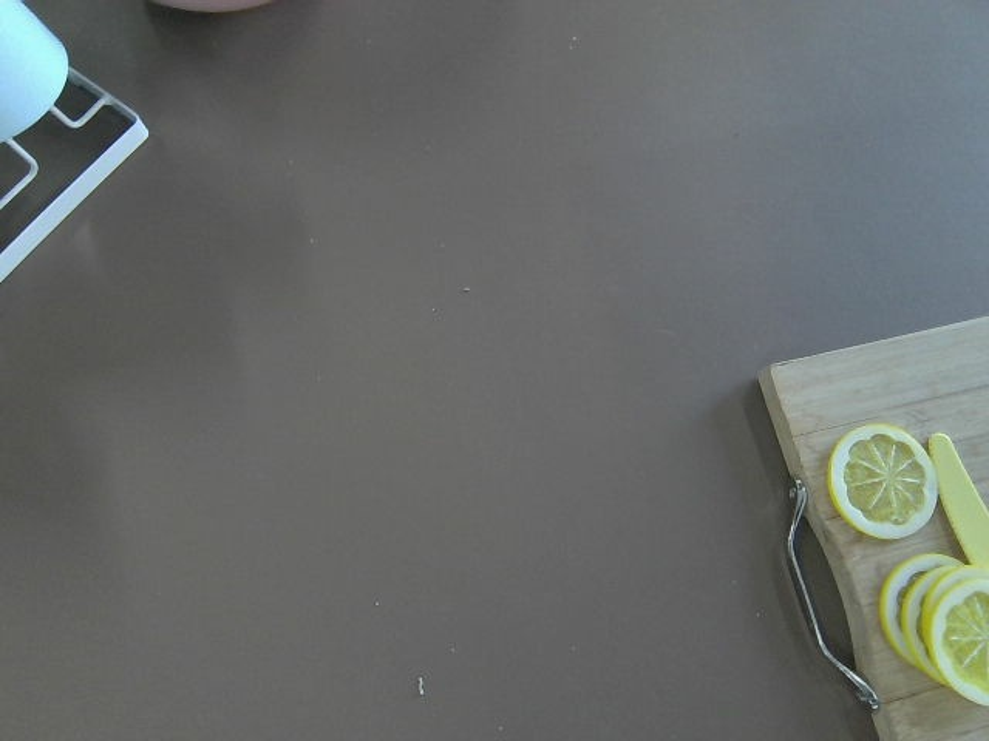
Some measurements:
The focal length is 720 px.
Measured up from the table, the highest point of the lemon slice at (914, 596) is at 31mm.
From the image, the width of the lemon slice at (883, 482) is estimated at 58mm.
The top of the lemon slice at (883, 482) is 24mm above the table.
